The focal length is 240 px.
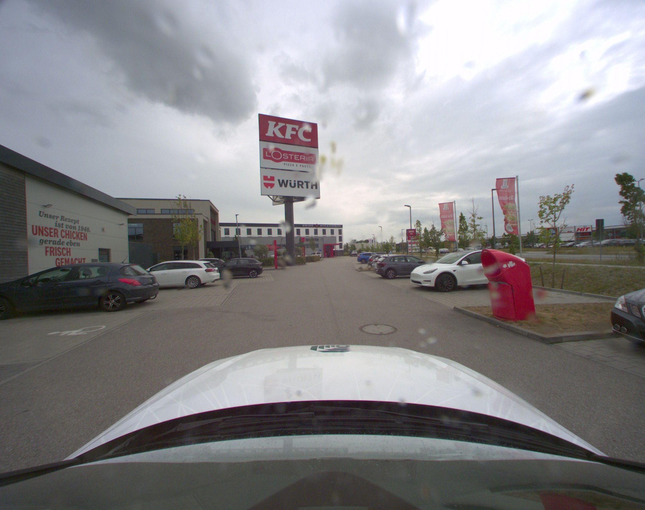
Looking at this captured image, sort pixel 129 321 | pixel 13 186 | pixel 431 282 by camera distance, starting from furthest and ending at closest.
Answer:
pixel 13 186 → pixel 431 282 → pixel 129 321

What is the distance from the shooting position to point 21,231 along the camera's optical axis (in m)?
10.5

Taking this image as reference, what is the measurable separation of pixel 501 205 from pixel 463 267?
10.4 meters

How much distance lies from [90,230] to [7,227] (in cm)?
534

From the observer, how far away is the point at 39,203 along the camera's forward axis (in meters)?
11.6

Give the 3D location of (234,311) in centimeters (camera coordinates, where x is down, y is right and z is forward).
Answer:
(162, -262, 682)

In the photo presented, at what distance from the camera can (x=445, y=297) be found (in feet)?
26.9

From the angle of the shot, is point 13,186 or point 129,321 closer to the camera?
point 129,321

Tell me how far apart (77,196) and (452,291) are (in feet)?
66.8

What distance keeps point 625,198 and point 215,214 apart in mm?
46667

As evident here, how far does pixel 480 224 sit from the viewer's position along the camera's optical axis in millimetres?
19570

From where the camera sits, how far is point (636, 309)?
11.2 ft

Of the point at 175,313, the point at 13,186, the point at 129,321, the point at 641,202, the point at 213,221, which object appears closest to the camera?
the point at 129,321

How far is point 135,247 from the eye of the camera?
20.4 metres

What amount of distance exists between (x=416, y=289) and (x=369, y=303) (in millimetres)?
3587

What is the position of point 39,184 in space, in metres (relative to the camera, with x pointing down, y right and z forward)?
(-3.28, -13.78, 11.57)

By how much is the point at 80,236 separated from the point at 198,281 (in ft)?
26.7

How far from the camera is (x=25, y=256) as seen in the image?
1065 cm

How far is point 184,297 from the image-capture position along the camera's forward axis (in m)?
9.65

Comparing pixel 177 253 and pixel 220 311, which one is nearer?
pixel 220 311

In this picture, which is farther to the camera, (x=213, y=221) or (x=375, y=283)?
(x=213, y=221)

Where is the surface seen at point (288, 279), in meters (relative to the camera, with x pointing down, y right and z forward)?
(1.70, -2.56, 15.96)

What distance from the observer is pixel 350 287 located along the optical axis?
11.4 metres
